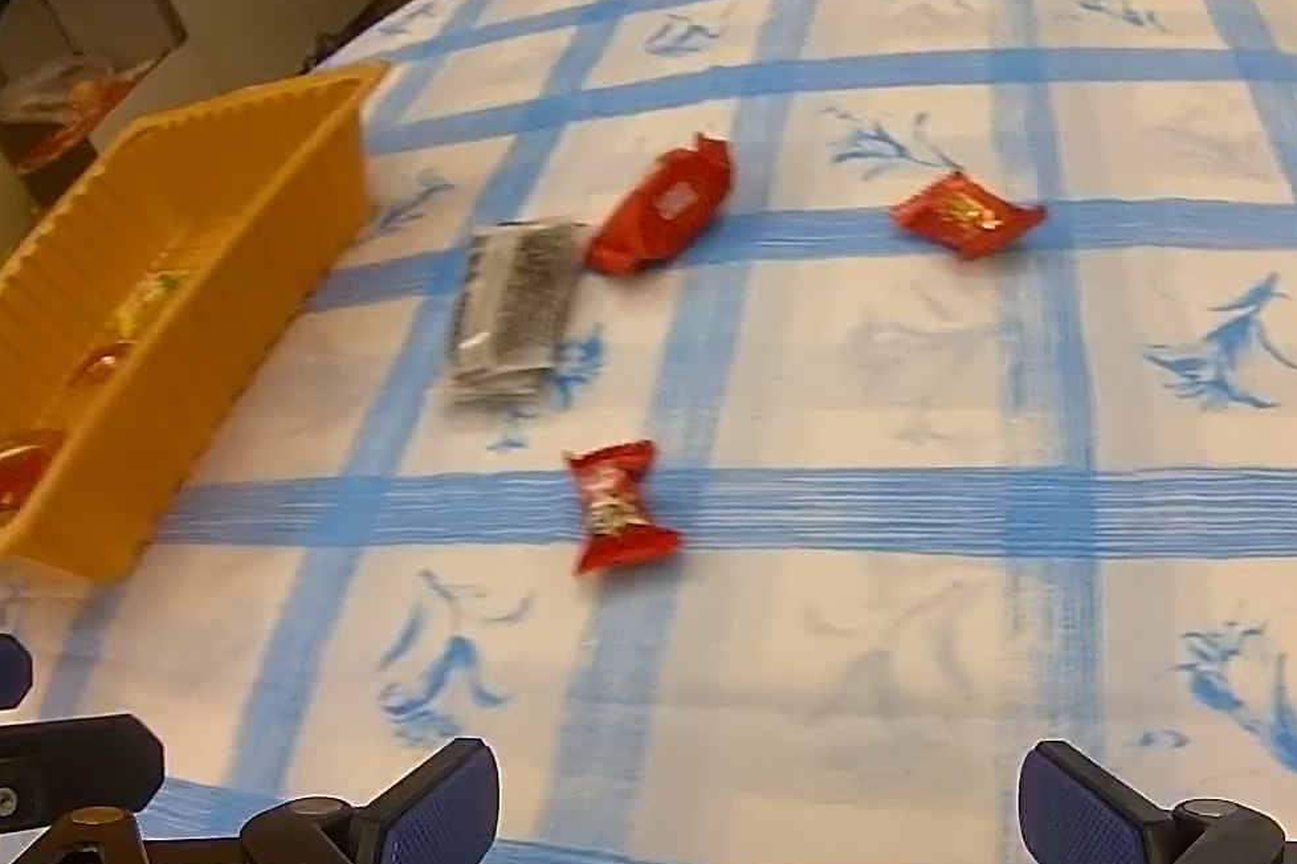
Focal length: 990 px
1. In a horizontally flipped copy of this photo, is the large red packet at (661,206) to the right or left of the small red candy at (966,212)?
right
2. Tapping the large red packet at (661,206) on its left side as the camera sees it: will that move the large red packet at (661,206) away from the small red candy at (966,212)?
no
